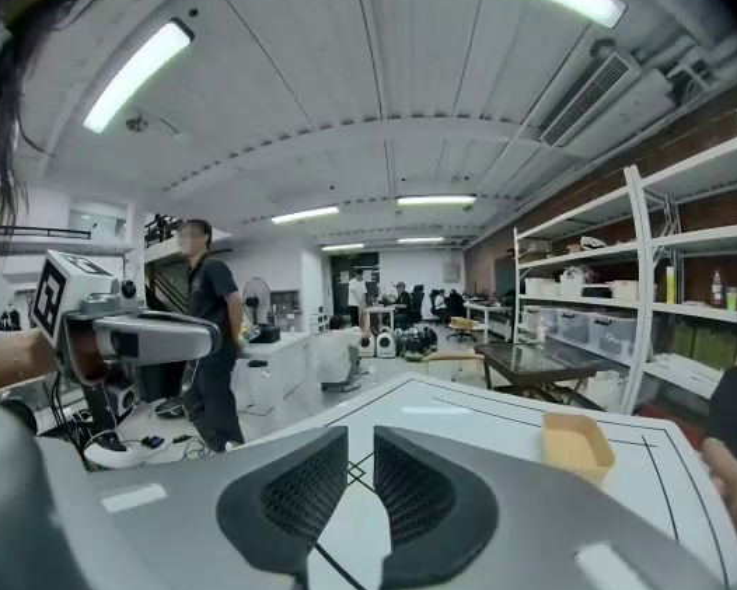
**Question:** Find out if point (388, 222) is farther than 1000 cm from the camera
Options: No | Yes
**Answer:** No

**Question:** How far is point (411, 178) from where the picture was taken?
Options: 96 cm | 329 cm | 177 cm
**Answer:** 329 cm

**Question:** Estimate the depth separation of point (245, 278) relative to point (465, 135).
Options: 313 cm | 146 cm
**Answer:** 313 cm

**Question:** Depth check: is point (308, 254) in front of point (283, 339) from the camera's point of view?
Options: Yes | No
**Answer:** No

